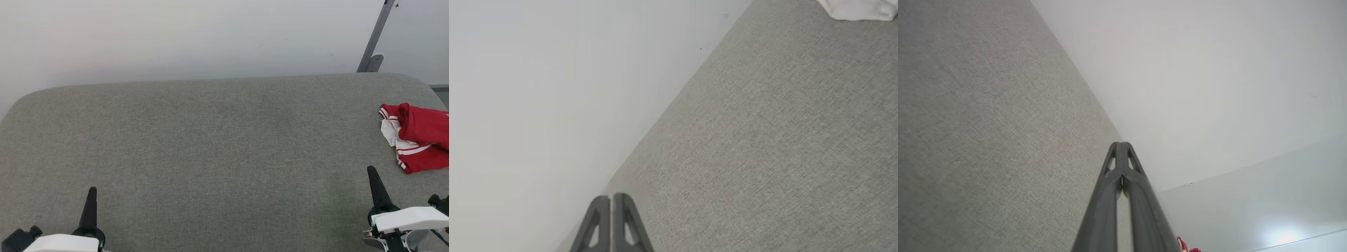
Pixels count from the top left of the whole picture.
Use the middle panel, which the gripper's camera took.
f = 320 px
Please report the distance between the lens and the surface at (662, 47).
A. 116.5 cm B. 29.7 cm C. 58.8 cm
C
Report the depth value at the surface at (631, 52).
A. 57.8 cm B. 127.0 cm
A
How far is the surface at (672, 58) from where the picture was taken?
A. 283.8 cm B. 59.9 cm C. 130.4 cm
B
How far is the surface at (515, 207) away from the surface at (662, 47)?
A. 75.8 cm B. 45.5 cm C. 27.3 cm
B
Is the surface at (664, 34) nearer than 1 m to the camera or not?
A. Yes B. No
A
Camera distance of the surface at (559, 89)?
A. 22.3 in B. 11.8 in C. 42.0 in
A
